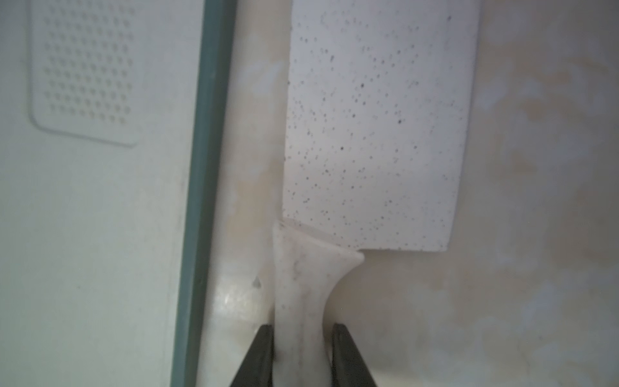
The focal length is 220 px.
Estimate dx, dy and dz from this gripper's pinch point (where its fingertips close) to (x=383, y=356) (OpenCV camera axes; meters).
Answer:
(0.033, 0.014, 0.000)

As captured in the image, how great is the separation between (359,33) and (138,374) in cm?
16.2

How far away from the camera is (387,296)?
92 millimetres

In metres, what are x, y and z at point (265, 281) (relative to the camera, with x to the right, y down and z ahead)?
(-0.017, 0.032, 0.091)

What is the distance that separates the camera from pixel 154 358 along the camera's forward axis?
0.10m

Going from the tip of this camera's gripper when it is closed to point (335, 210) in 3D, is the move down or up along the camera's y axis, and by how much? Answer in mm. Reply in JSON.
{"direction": "up", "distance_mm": 46}

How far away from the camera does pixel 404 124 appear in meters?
0.08

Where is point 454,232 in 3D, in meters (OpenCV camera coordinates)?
(0.060, 0.013, 0.088)

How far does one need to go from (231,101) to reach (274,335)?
0.285 ft

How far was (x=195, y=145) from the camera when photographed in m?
0.08

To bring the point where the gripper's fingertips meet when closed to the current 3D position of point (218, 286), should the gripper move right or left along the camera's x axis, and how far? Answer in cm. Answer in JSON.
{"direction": "left", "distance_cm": 3.8}

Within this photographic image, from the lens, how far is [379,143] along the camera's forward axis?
0.08 meters

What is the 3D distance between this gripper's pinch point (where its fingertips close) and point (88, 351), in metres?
0.10

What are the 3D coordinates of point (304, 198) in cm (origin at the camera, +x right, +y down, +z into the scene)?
(-0.1, 0.0, 8.4)

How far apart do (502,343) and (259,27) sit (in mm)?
155

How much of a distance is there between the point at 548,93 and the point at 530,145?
1.8 cm

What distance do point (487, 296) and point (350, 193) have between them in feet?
0.23

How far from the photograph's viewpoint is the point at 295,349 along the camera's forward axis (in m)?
0.08

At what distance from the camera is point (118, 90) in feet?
0.27

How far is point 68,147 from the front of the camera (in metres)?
0.09

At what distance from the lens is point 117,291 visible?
9.3 cm

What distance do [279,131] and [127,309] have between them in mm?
97
